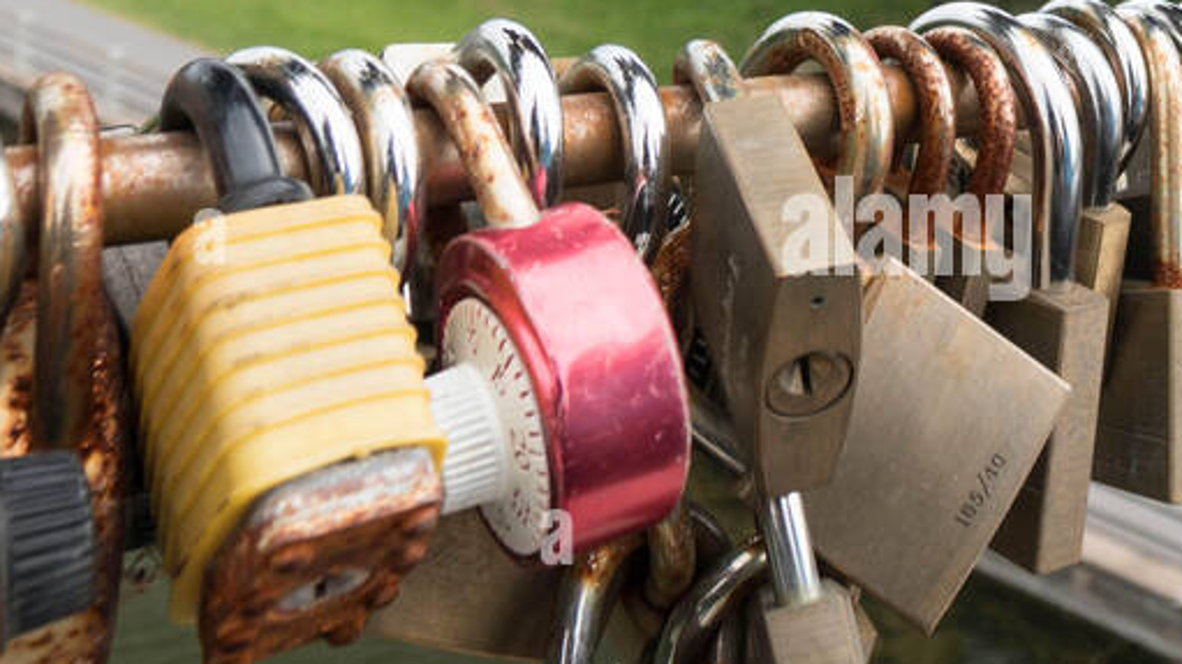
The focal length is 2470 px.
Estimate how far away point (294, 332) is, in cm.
30.5
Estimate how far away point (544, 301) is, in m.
0.33
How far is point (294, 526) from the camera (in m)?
0.29
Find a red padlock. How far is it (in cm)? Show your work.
Position in the image: (547, 355)
Edge pixels: (456, 65), (602, 540)
Size in the image = √((602 − 456)² + (540 − 65)²) = 497 px
Actual size ≈ 6.7 cm
Distance from the camera = focal length × actual size ÷ size in the image = 2470 × 6.7 ÷ 497 = 33.3 cm
